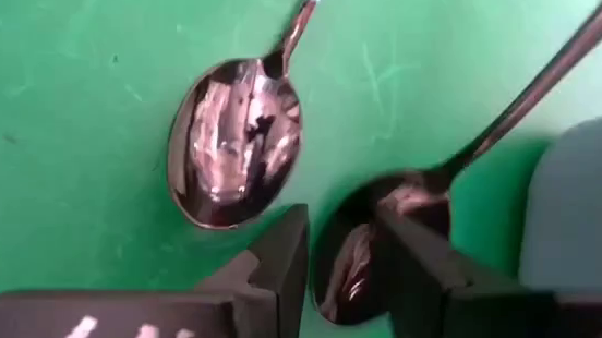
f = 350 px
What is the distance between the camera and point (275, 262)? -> It's 6.8 centimetres away.
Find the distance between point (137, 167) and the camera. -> Looks like 9.0 centimetres.
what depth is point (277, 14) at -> Close to 10.4 centimetres.
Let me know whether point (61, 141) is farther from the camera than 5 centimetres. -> yes
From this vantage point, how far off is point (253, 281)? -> 6.1 centimetres.
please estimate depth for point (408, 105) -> Roughly 12.4 centimetres.
